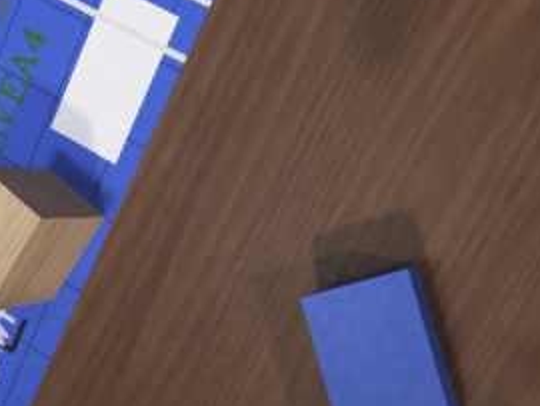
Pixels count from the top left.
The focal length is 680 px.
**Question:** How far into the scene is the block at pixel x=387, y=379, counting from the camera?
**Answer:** 218 millimeters

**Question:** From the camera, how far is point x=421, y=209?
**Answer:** 236 millimeters

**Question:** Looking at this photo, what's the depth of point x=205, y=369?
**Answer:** 263 millimeters

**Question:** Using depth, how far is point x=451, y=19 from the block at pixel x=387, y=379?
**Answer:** 124 millimeters

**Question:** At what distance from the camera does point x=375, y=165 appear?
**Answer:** 241 millimeters

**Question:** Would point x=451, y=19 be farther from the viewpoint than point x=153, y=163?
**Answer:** No

